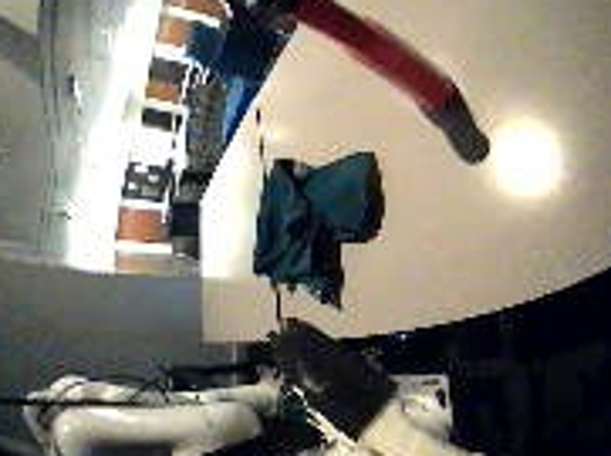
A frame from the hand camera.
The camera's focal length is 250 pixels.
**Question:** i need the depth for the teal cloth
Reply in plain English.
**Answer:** It's about 17.7 inches away.

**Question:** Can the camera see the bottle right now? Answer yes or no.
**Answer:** no

